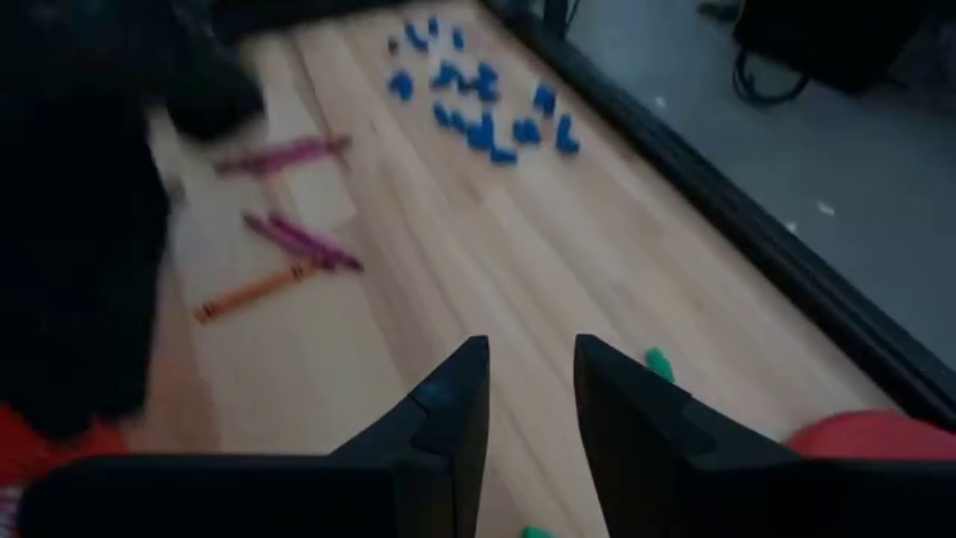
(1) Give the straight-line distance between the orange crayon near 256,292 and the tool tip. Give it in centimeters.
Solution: 28 centimetres
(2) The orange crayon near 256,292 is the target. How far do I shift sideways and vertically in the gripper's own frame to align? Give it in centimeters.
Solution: left 17 centimetres, down 8 centimetres
